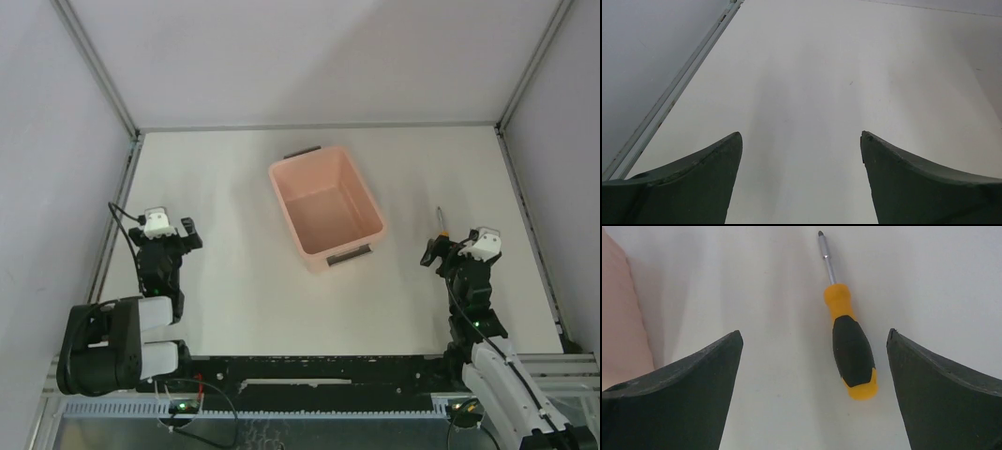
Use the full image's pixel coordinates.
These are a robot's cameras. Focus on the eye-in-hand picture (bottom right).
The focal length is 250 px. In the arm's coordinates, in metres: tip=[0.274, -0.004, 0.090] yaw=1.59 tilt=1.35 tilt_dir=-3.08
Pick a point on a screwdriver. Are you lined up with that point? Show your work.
Screwdriver: pixel (848, 335)
Going straight down, the gripper lands at: (834, 368)
Gap right in the picture ≈ 0.015 m
Gap up in the picture ≈ 0.019 m
Picture right, in the arm's axes = (cos(yaw), sin(yaw)) = (cos(1.59), sin(1.59)) = (-0.019, 1.000)
Picture up, in the arm's axes = (-sin(yaw), cos(yaw)) = (-1.000, -0.019)
Move = gap right × picture right + gap up × picture up = 0.015 × (-0.019, 1.000) + 0.019 × (-1.000, -0.019) = (-0.019, 0.015) m
Target = tip + move = (0.274, -0.004) + (-0.019, 0.015) = (0.255, 0.011) m
Length of the move = √((-0.019)² + 0.015²) = 0.024 m
Lined up (within 0.02 m)? 0.024 ≥ 0.02, so no
